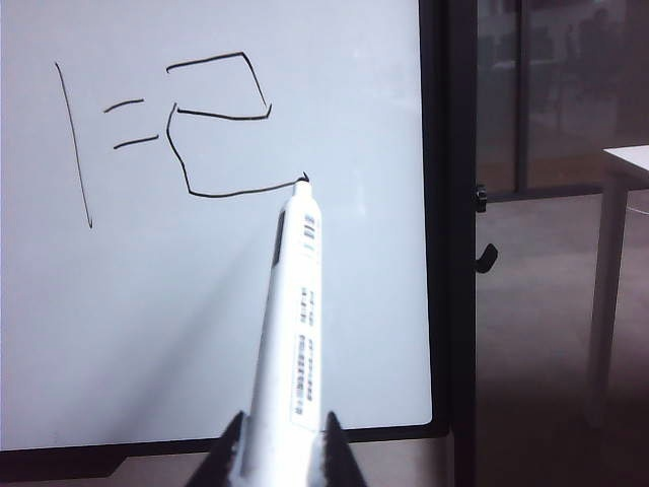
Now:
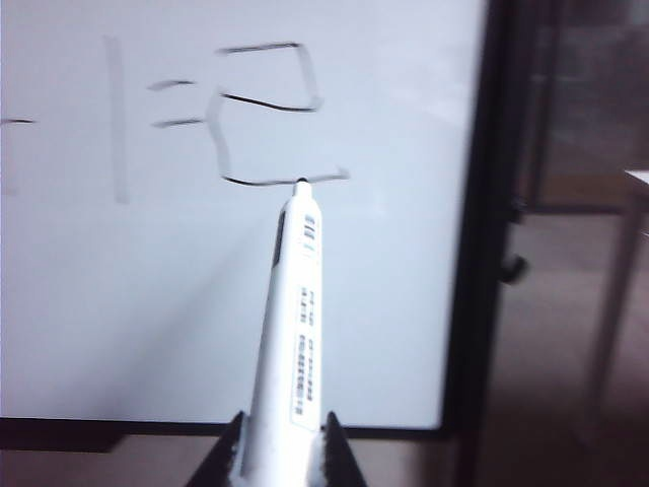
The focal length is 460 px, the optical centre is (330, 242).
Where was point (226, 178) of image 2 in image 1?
[192, 192]
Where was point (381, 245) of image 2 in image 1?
[353, 244]
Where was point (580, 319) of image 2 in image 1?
[578, 299]
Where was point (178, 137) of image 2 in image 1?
[137, 157]
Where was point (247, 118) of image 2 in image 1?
[204, 130]
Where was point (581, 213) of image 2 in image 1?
[570, 195]
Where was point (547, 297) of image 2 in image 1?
[543, 281]
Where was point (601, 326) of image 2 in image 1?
[597, 304]
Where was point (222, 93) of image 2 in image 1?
[175, 109]
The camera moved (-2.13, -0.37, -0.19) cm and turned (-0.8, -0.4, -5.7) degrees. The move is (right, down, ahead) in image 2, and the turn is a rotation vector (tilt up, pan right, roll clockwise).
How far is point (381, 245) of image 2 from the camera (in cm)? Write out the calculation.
Same point in image 1: (353, 244)
Lens distortion: small
Corrected for the turn = (353, 244) rotated by (0.8, 0.4, 5.7) degrees = (356, 240)
Disparity in x = 356 - 381 = -25 px
Pixels from centre = 356 - 330 = 26 px
Depth = (focal length · move right - pixels from centre · move ahead) / disparity = (460 · (-2.13) - 26 · (-0.19)) / (-25) = (-979.8 - (-4.94)) / (-25) = -974.86 / (-25) = 39.0 cm
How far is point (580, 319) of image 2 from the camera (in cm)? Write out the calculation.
Same point in image 1: (578, 299)
Lens distortion: small
Corrected for the turn = (578, 299) rotated by (0.8, 0.4, 5.7) degrees = (575, 317)
Disparity in x = 575 - 580 = -5 px, too small to triangulate
Depth by eye ≈ 194.5 cm
